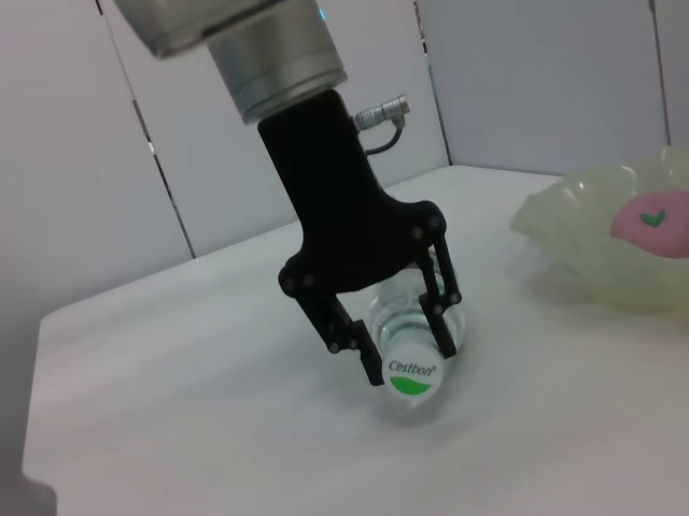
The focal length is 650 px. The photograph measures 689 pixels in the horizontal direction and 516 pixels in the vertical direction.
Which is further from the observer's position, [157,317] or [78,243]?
[78,243]

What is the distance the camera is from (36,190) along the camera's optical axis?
79.0 cm

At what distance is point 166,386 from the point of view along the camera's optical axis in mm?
516

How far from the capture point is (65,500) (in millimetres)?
400

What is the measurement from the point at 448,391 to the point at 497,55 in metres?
0.527

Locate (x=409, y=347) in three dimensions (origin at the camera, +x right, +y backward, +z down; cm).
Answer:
(3.1, -35.3, 4.8)

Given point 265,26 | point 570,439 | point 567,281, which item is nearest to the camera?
point 265,26

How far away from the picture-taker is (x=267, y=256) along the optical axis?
2.560 ft

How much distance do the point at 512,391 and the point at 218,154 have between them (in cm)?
59.2

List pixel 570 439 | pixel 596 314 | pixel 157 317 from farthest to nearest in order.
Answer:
pixel 157 317 > pixel 596 314 > pixel 570 439

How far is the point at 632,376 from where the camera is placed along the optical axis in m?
0.365

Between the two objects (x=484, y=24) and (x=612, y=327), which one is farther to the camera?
(x=484, y=24)

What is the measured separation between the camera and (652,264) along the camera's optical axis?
1.280 ft

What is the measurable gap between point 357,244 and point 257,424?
0.168m

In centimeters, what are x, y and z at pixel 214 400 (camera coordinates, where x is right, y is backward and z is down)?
(-9.8, -47.0, 10.2)

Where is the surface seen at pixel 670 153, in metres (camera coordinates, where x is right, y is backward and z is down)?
(0.261, -0.540, -0.087)

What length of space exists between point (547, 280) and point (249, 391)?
244 mm

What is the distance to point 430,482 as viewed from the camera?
1.072ft

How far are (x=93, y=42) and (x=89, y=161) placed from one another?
140 mm

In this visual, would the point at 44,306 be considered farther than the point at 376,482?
Yes

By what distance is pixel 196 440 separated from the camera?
0.427 meters

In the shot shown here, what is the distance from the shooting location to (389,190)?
36.75 inches

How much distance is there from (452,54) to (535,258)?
0.426 meters
